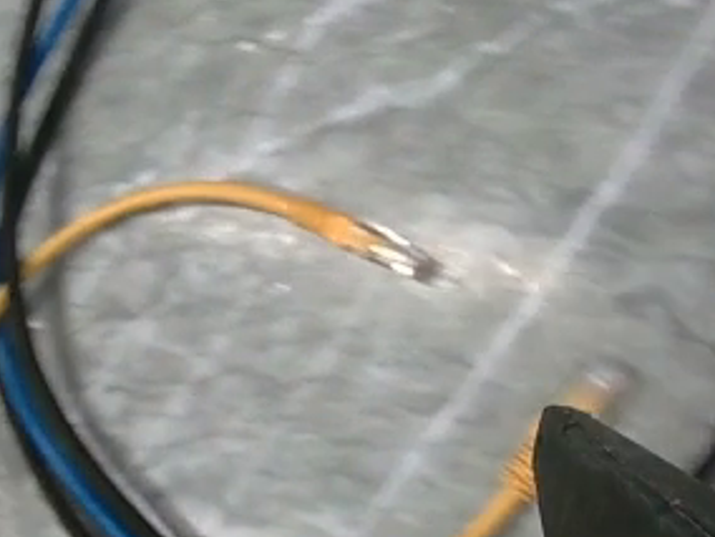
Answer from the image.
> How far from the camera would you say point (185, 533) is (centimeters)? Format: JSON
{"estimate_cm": 31.1}
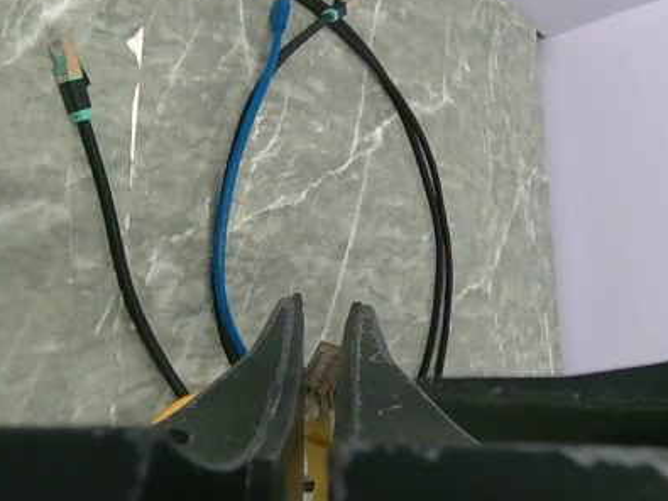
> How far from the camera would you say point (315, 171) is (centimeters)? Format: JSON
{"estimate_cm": 49.0}
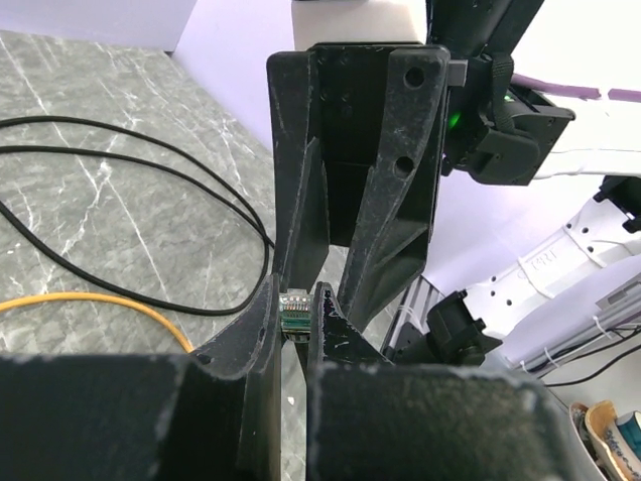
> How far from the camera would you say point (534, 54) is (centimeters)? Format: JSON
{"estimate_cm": 60.3}
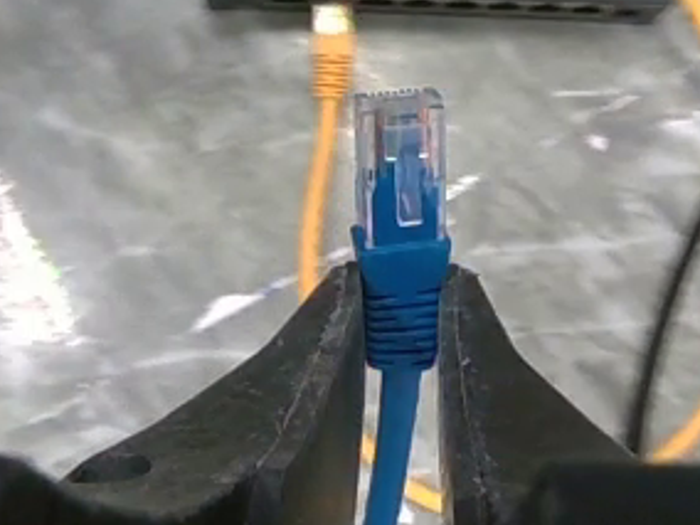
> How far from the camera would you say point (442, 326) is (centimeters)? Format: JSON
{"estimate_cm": 11.8}
